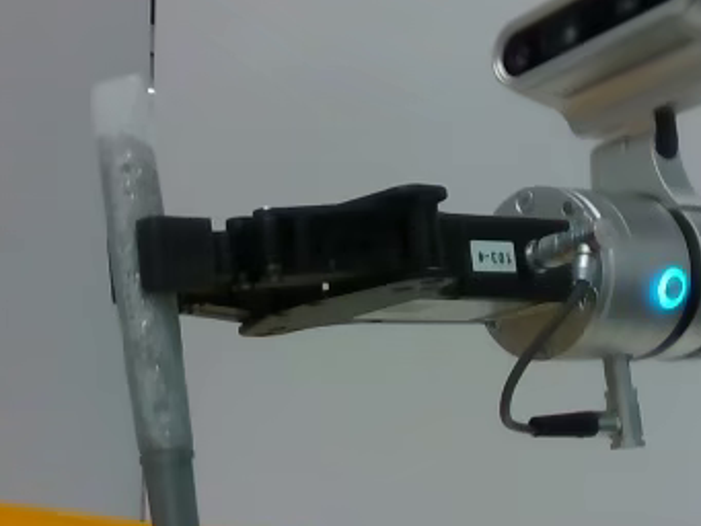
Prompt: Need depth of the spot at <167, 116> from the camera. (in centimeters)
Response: 89.8 cm

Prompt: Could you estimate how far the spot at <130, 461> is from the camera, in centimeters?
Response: 88.6 cm

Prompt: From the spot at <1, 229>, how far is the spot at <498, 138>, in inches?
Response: 12.9 in

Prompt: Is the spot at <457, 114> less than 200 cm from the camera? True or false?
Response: true

